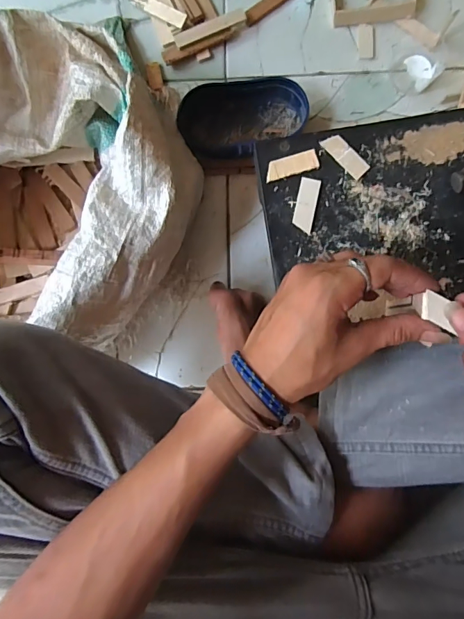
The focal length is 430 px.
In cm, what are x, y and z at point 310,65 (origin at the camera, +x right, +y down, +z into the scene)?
(10.3, -32.1, 52.5)

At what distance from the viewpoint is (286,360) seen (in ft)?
0.93

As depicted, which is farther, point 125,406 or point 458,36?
point 458,36

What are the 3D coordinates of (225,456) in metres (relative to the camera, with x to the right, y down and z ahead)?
(-0.003, 0.092, 0.290)

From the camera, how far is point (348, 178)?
39.3 centimetres

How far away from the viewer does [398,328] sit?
292 mm

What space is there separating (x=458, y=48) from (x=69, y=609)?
0.67 metres

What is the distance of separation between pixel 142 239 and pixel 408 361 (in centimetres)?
28.8

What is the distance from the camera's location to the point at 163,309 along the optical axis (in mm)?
531

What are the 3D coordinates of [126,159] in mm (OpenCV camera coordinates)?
(-102, -146, 406)

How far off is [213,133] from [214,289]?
0.684 feet

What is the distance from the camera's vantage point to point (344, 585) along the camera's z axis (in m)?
0.37

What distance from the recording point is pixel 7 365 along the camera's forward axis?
0.30m

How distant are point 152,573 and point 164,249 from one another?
0.28m

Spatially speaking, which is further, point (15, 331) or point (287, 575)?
point (287, 575)

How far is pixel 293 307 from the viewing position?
281 millimetres

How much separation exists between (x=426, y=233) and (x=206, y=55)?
0.37m

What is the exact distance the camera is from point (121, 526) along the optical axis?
283mm

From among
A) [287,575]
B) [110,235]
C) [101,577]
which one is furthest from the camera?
[110,235]

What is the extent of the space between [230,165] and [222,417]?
35.4cm

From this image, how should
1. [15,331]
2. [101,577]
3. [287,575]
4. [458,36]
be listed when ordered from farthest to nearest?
[458,36], [287,575], [15,331], [101,577]

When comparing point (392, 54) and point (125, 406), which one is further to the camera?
point (392, 54)

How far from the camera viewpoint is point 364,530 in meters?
0.43
